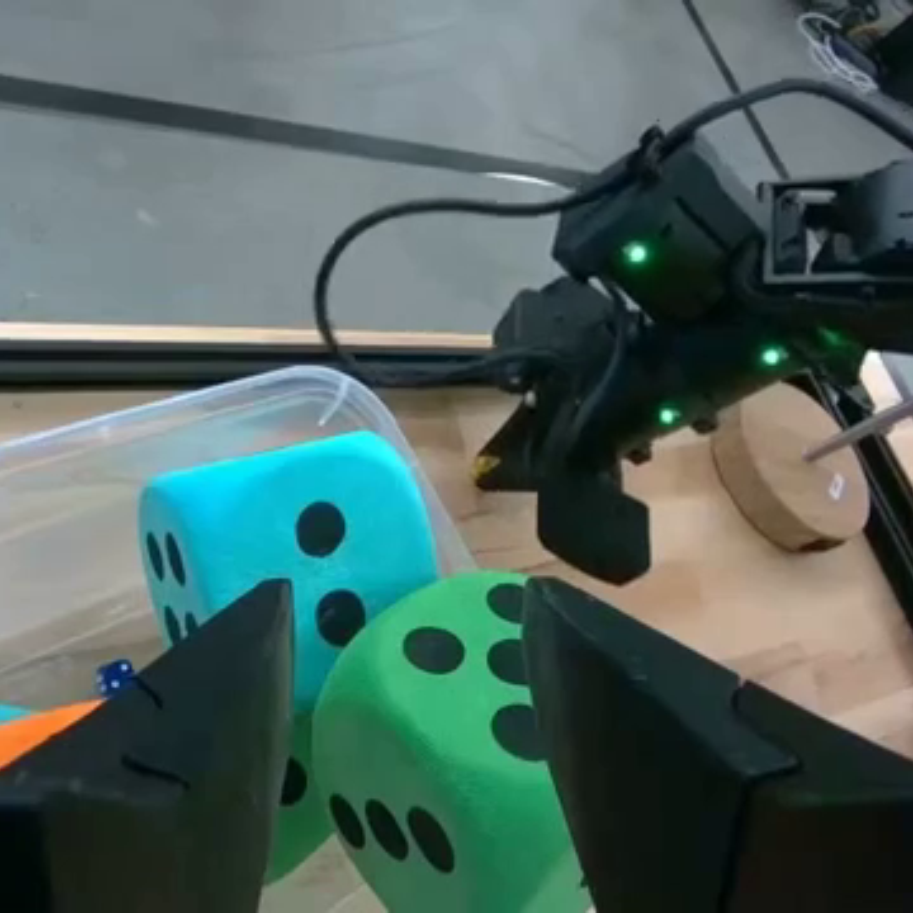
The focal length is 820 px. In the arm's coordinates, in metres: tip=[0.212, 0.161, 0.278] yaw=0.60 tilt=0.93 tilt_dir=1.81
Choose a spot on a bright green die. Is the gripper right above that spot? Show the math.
Bright green die: pixel (427, 751)
Where the gripper would land: (67, 813)
Error right in the image ≈ 0.052 m
Error up in the image ≈ -0.003 m
Image right, in the arm's axes = (cos(yaw), sin(yaw)) = (cos(0.60), sin(0.60)) = (0.825, 0.565)
Image up, in the arm's axes = (-sin(yaw), cos(yaw)) = (-0.565, 0.825)
Move = error right · image right + error up · image up = 0.052 · (0.825, 0.565) + (-0.003) · (-0.565, 0.825) = (0.045, 0.027) m
Target = tip + move = (0.212, 0.161) + (0.045, 0.027) = (0.257, 0.188) m
Distance to move = √(0.045² + 0.027²) = 0.052 m
Lined up (within 0.02 m)? 0.052 ≥ 0.02, so no
